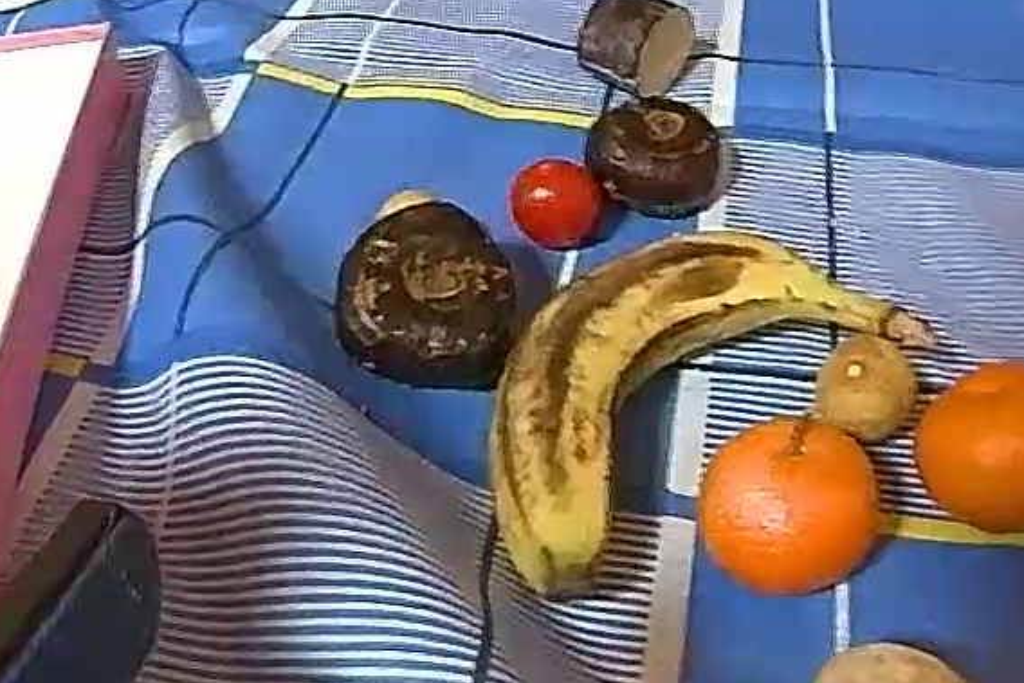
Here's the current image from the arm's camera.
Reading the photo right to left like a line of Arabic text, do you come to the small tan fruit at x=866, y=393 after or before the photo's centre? Before.
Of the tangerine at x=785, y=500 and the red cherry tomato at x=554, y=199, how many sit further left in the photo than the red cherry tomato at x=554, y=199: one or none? None.
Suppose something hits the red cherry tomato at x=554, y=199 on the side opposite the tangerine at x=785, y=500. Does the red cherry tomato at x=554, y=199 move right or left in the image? Right.
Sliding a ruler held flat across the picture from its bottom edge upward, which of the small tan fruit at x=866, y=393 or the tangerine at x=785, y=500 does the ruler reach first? The tangerine.
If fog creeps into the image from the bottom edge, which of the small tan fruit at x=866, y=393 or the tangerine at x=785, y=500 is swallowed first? The tangerine.
